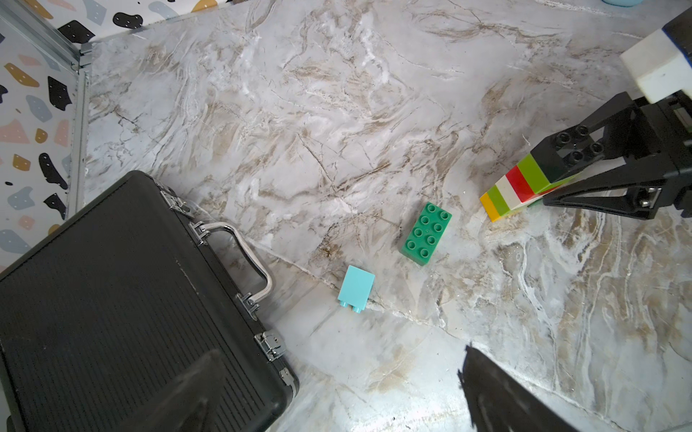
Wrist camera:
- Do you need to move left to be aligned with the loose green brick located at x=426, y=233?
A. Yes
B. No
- B. No
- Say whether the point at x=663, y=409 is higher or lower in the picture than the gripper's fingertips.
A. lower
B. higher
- A. lower
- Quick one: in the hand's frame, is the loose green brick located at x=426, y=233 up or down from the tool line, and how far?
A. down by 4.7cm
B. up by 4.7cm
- A. down by 4.7cm
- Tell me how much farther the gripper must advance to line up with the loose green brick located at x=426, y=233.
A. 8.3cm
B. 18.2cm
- B. 18.2cm
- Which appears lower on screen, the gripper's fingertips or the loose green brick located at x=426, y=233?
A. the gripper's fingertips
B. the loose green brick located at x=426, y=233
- A. the gripper's fingertips
